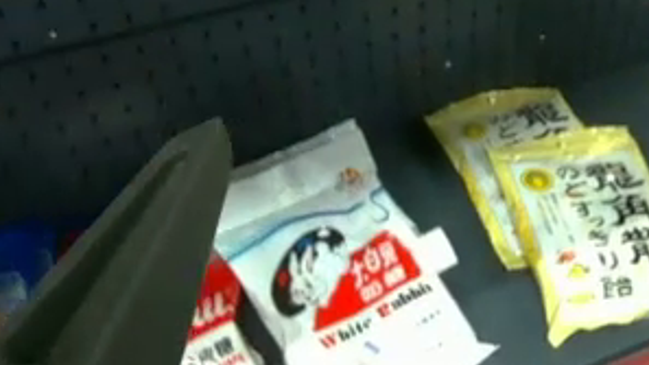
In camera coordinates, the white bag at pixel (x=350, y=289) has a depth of 50.8 cm.
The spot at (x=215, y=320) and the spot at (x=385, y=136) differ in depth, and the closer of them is the spot at (x=215, y=320).
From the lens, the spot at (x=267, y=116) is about 61.9 cm away.
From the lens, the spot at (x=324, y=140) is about 58.9 cm away.
